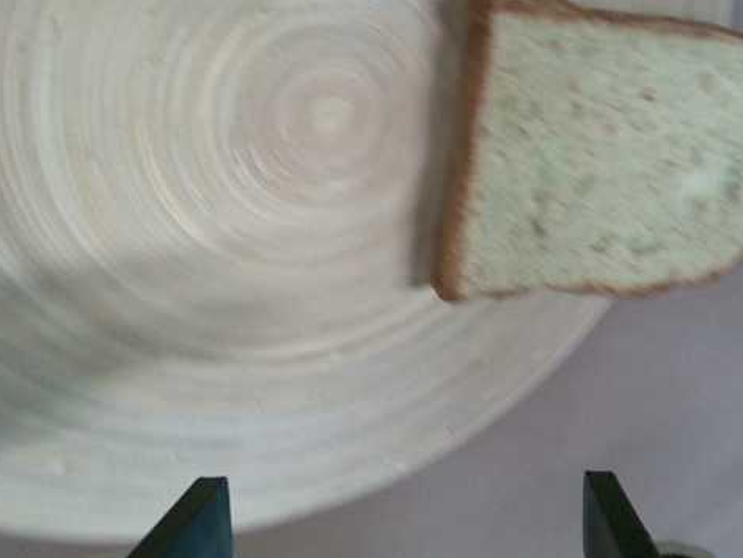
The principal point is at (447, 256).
Question: Report the 3D vector pointing from the gripper's fingertips to the bread. Axes: x right, y down, z forward. Units: centimeters.
Answer: 7.5, -9.7, 6.5

